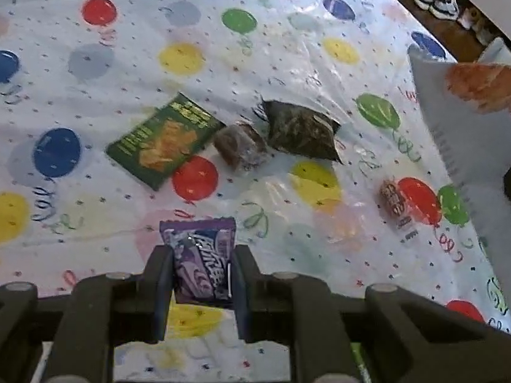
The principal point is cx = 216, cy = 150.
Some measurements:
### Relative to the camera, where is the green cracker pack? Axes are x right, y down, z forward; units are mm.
-29, -7, 352

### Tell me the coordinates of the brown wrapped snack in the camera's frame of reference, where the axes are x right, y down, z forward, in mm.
28, -2, 339

